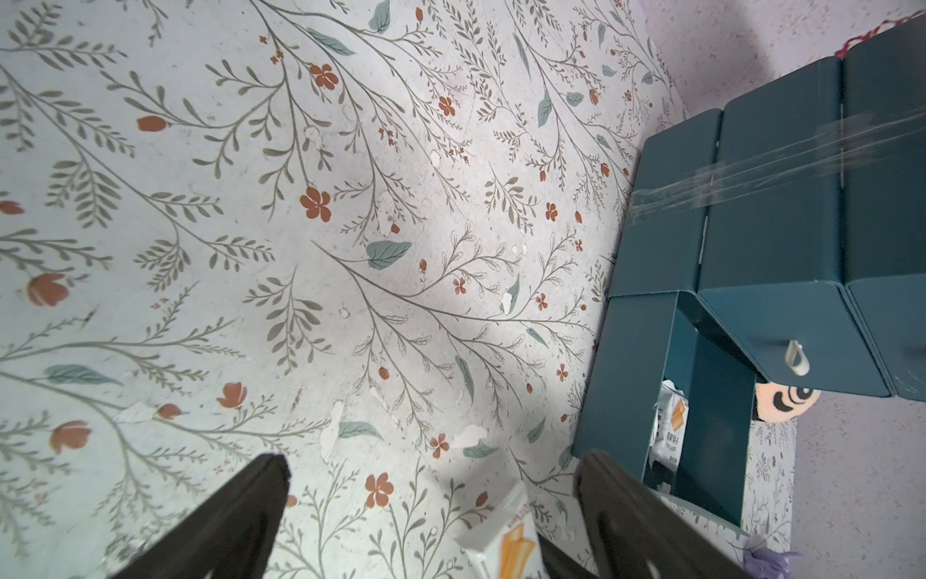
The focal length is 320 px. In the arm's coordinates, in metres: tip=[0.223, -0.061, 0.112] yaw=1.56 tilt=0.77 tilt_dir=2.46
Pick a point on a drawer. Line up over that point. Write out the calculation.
Drawer: pixel (663, 338)
Going straight down, the gripper lands at: (345, 399)
Gap right in the image ≈ 0.236 m
Gap up in the image ≈ 0.029 m
Image right, in the arm's axes = (cos(yaw), sin(yaw)) = (cos(1.56), sin(1.56)) = (0.011, 1.000)
Image up, in the arm's axes = (-sin(yaw), cos(yaw)) = (-1.000, 0.011)
Move = gap right * image right + gap up * image up = 0.236 * (0.011, 1.000) + 0.029 * (-1.000, 0.011) = (-0.026, 0.236) m
Target = tip + move = (0.223, -0.061) + (-0.026, 0.236) = (0.197, 0.175) m
Length of the move = sqrt((-0.026)^2 + 0.236^2) = 0.237 m
Lined up before the move (within 0.02 m)? 0.237 >= 0.02, so no
